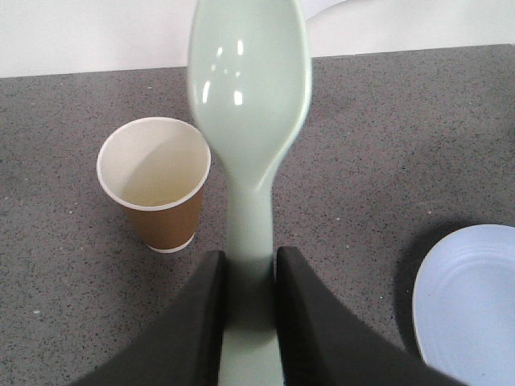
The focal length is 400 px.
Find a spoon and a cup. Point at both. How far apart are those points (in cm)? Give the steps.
Spoon: at (249, 64), depth ~ 12.5 cm
Cup: at (154, 160), depth ~ 36.4 cm
Offset in the image plane ~ 8.9 cm
Depth offset = 36.4 - 12.5 = 23.9 cm
Distance = sqrt(offset in the image plane**2 + depth offset**2) = sqrt(8.9**2 + 23.9**2) = 25.5 cm
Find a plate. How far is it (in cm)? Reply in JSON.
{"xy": [463, 293], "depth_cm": 40.2}
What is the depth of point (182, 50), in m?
0.520
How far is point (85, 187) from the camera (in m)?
0.433
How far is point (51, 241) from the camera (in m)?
0.397
